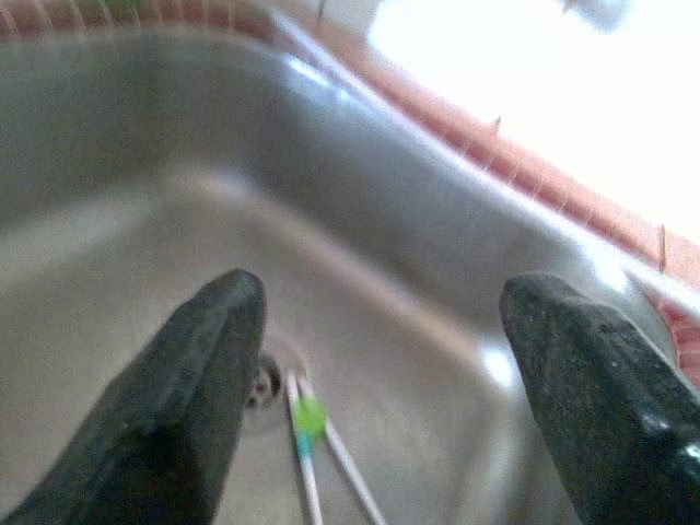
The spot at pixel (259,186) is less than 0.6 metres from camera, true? yes
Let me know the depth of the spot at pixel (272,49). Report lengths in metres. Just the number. 0.328
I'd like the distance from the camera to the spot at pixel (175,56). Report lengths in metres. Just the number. 0.322
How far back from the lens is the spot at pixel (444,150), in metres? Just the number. 0.303
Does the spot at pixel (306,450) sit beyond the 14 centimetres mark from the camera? yes
